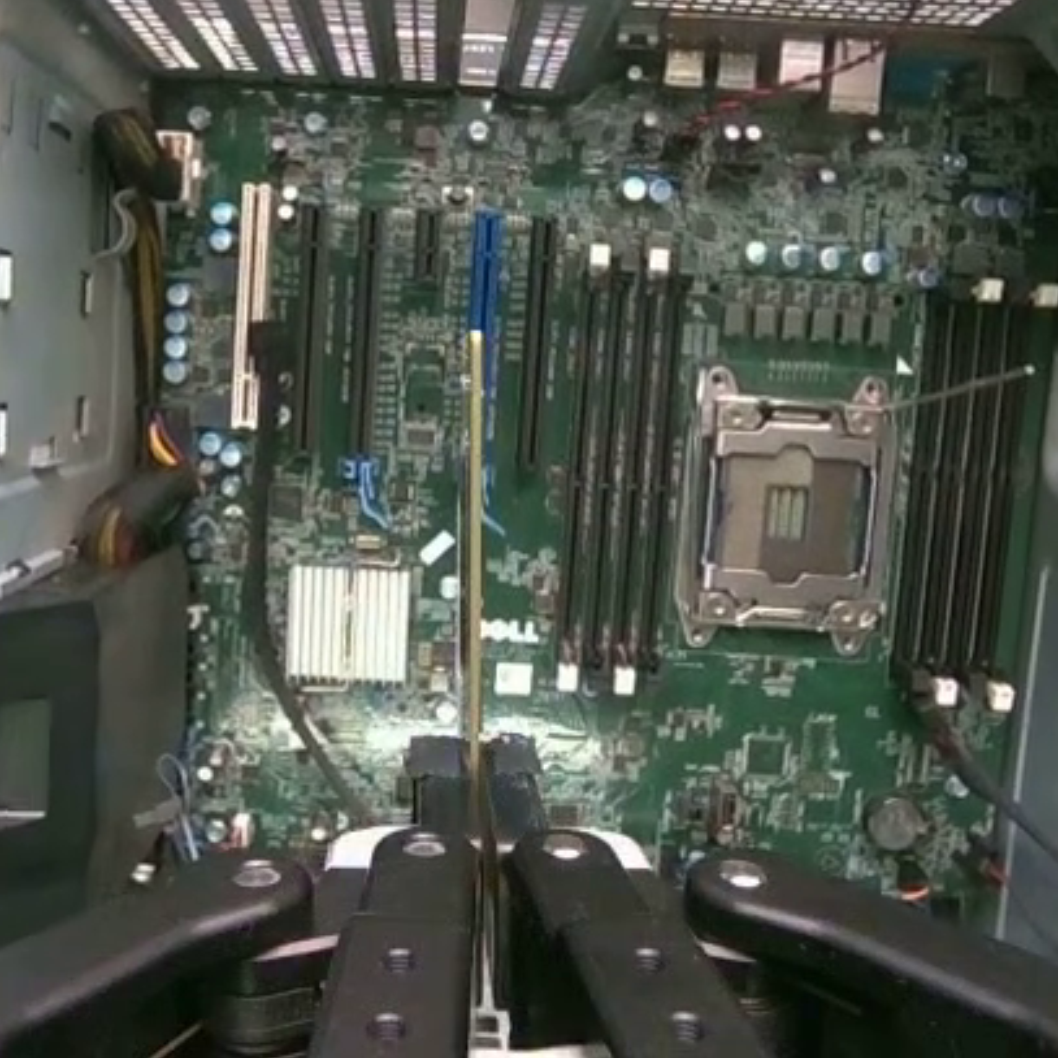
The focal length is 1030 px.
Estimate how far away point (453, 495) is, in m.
0.38
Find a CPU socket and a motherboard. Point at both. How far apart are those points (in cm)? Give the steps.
CPU socket: at (783, 526), depth ≈ 37.2 cm
Motherboard: at (762, 318), depth ≈ 36.3 cm
Offset in the image plane ≈ 7.5 cm
Depth offset = 37.2 − 36.3 = 0.9 cm
Straight-line distance = √(offset in the image plane² + depth offset²) = √(7.5² + 0.9²) = 7.6 cm
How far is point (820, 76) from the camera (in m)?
0.31
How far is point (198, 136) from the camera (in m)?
0.37
